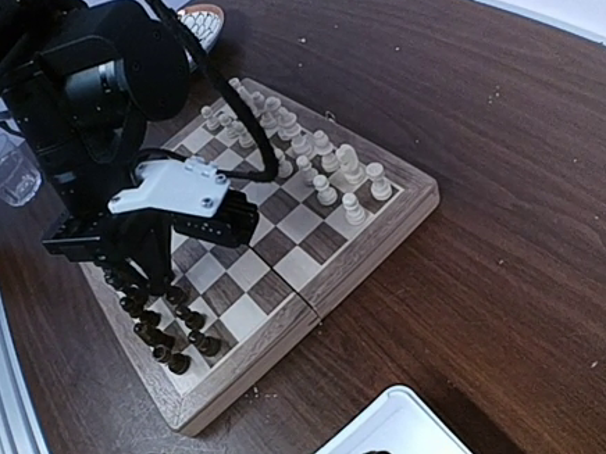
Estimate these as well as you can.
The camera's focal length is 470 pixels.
Q1. Find the distance between the spot at (567, 139) and the camera. Answer in millimetres.
A1. 379 mm

Q2. Find the real distance, not the image one, between the spot at (110, 171) and the spot at (168, 317). Answer in millimetres.
A2. 150 mm

Q3. Say the depth of the spot at (113, 186). Answer in millimetres.
A3. 297 mm

Q4. Is the spot at (110, 171) more distant from the camera than 200 mm? Yes or no?
A4. yes

Q5. Range to the spot at (431, 347)? Answer in millimetres.
A5. 325 mm

